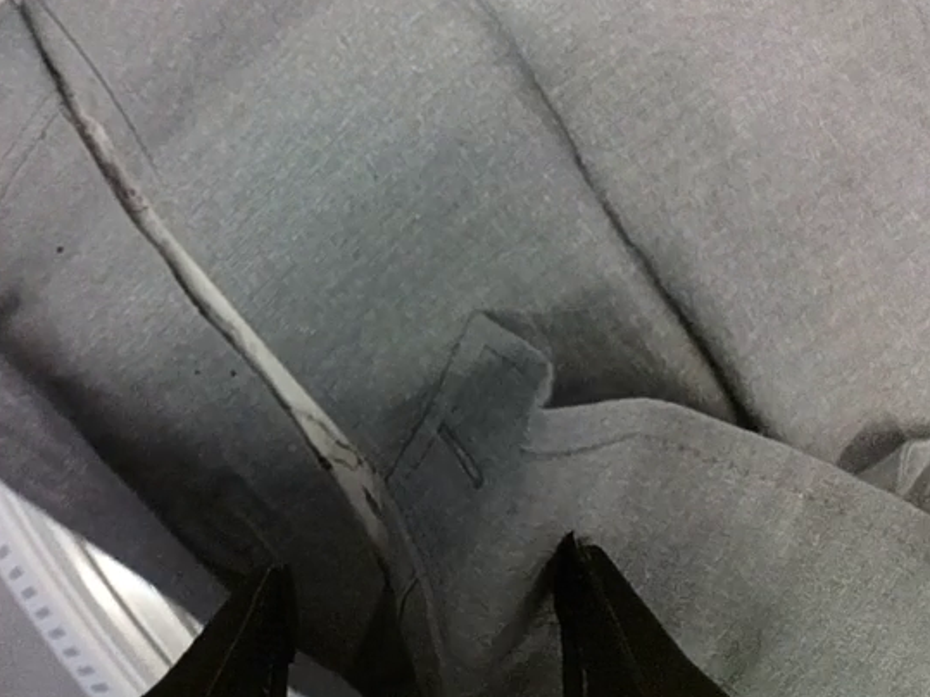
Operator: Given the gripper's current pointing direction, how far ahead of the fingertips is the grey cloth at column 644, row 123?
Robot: 1.8 inches
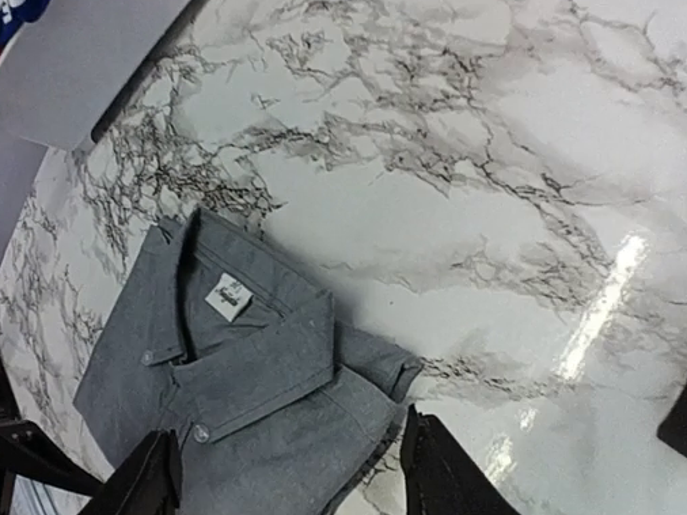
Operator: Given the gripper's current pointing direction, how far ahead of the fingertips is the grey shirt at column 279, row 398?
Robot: 4.6 inches
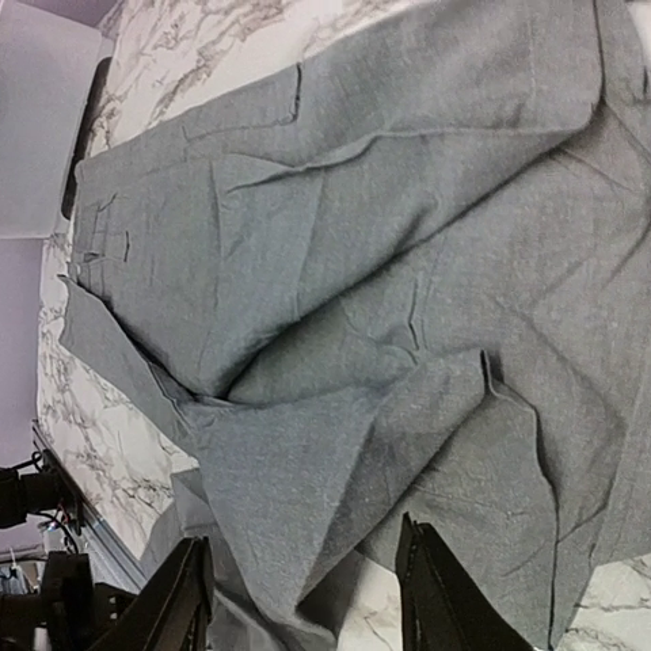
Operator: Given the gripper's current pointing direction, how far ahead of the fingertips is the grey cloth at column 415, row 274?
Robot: 4.7 inches
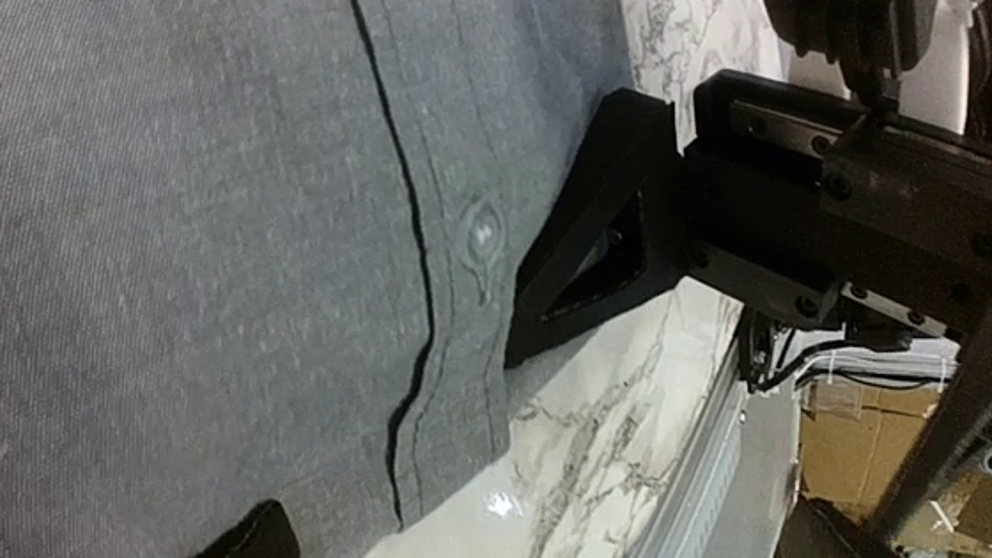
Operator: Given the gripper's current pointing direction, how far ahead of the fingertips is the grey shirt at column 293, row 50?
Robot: 1.3 inches
